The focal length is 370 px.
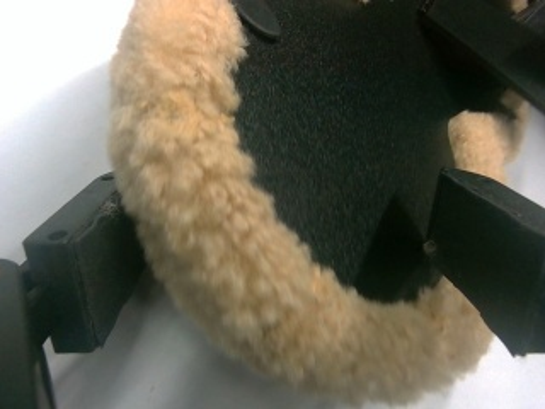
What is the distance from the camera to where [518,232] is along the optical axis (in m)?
0.07

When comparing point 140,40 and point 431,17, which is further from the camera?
point 431,17

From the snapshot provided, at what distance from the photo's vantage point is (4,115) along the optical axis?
0.340ft

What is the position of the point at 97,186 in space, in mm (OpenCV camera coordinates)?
(-41, -4, 85)

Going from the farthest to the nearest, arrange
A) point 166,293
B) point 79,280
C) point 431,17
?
1. point 431,17
2. point 166,293
3. point 79,280

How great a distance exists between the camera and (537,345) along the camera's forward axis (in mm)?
70

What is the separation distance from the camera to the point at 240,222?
76 mm

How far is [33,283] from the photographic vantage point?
6.6 centimetres

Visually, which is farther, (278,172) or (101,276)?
(278,172)

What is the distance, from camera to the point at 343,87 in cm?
11.4

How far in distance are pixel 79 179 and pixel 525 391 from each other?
0.518 ft

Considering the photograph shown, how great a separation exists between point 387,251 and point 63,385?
0.270ft

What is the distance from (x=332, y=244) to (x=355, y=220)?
0.033 ft

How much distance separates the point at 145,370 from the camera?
0.09m

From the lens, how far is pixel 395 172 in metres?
0.11

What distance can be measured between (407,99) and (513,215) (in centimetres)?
6.9

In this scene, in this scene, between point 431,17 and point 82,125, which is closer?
point 82,125

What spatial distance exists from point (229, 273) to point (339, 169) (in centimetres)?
4.5

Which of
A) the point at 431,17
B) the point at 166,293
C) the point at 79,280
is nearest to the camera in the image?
the point at 79,280

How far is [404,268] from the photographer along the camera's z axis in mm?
98

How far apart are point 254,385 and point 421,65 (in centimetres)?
12.8

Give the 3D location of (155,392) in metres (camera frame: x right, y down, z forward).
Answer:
(-0.027, 0.044, 0.085)

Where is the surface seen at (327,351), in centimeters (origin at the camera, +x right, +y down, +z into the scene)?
(1.2, 3.1, 7.7)
